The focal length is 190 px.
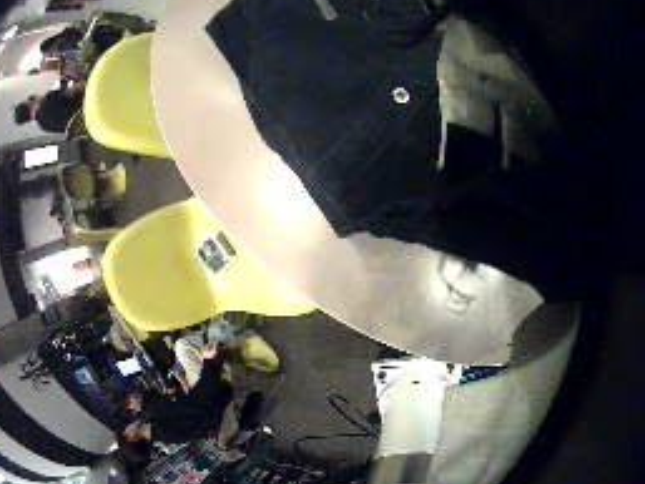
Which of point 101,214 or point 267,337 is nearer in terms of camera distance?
point 267,337

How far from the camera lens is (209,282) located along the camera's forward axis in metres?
0.675

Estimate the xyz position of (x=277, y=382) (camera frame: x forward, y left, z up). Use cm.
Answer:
(135.5, 30.1, -122.2)

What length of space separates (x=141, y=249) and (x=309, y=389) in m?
1.623

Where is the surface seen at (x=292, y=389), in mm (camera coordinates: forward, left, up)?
(1402, 168, -1324)

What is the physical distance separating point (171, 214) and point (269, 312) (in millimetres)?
522

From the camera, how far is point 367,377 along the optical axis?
1.157 m

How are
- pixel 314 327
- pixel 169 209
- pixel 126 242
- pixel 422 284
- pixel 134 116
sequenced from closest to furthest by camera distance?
pixel 422 284
pixel 134 116
pixel 126 242
pixel 169 209
pixel 314 327

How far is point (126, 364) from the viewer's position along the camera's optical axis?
658mm

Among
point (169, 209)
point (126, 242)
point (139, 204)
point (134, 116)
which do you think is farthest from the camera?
point (139, 204)

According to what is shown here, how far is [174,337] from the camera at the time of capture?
4.963 feet

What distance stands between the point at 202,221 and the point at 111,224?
3.186 metres

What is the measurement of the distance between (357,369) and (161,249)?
137.1cm

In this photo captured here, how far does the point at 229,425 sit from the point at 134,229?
1.135 m

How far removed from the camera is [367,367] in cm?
114.3

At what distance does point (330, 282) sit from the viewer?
0.602ft

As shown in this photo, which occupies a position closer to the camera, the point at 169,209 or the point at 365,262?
the point at 365,262

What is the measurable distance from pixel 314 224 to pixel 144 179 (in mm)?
2274

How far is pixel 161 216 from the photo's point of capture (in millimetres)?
501

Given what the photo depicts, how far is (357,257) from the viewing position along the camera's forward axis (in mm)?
170

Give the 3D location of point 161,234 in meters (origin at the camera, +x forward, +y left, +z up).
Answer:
(0.511, 0.569, 0.037)

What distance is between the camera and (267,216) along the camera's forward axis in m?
0.184

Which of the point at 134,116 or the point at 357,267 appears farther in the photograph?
the point at 134,116
